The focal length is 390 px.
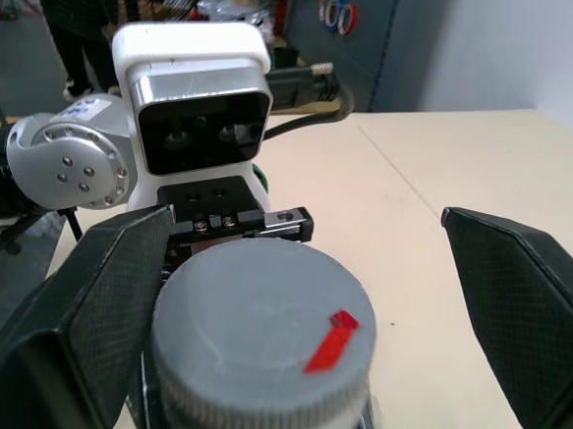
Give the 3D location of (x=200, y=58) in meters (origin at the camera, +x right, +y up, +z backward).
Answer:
(-0.027, 0.050, -0.121)

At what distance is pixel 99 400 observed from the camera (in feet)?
0.203

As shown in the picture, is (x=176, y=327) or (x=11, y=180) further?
(x=11, y=180)

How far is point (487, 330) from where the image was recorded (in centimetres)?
8.0

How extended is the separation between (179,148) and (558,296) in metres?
0.120

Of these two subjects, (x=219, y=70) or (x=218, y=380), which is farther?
(x=219, y=70)

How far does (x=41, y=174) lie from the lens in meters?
0.210

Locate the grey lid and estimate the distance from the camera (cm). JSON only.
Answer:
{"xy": [265, 341], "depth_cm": 7.1}

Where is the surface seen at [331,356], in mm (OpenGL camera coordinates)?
(8, -26, -70)

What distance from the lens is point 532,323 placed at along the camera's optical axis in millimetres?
67

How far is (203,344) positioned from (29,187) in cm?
19.6

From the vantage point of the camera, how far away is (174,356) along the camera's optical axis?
72 mm

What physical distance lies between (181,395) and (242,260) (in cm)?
3.1

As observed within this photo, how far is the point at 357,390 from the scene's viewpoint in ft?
0.235

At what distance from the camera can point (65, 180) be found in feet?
0.713

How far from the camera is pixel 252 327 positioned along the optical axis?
74mm

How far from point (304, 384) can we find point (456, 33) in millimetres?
1010

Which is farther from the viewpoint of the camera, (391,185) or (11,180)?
(391,185)
